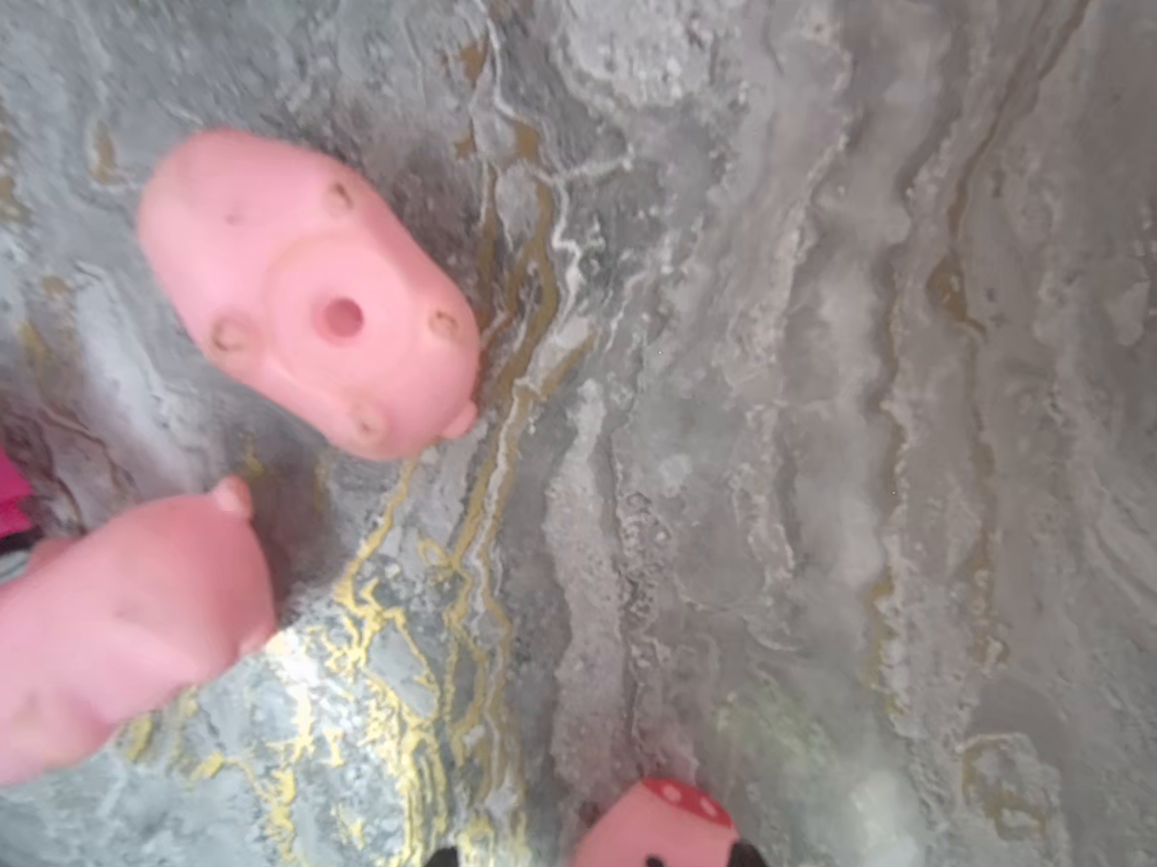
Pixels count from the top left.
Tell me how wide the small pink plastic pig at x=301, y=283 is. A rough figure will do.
0.03 meters
